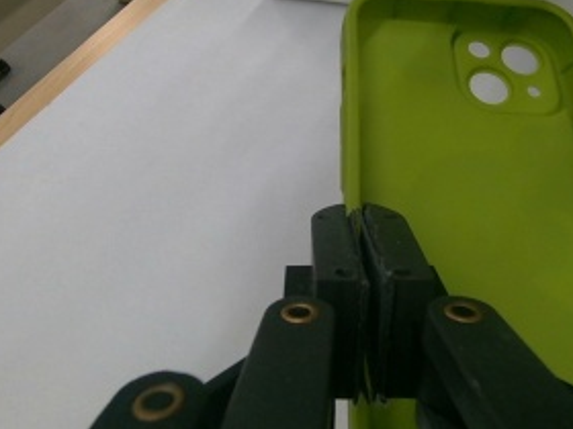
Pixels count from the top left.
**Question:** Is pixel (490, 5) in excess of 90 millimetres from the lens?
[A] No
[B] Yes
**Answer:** B

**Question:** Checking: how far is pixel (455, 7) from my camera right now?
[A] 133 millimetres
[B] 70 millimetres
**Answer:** A

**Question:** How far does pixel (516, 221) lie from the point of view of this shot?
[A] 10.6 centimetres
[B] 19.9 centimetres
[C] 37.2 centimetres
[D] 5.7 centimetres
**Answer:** A

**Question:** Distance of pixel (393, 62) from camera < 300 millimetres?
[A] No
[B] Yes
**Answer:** B

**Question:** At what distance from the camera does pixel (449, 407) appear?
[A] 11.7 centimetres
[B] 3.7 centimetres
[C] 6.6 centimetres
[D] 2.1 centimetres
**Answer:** C

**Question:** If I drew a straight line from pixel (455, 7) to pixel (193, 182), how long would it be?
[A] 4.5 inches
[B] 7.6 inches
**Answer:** B

